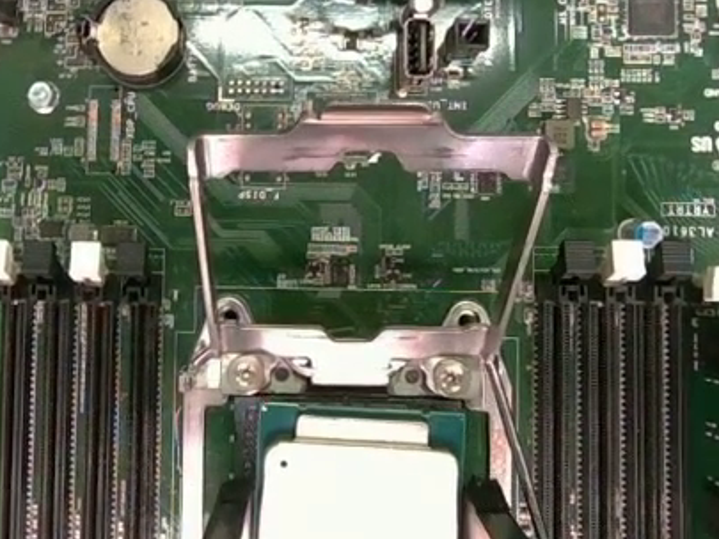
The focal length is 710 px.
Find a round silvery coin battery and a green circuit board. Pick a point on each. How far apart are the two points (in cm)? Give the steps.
Round silvery coin battery: pixel (141, 36), depth ≈ 16.6 cm
Green circuit board: pixel (313, 238), depth ≈ 16.6 cm
Gap across the image ≈ 6.3 cm
Depth gap = 16.6 − 16.6 = 0.0 cm
Straight-line distance = √(gap across the image² + depth gap²) = √(6.3² + 0.0²) = 6.3 cm
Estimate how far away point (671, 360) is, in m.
0.157
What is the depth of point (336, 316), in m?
0.165
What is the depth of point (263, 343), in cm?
16.0
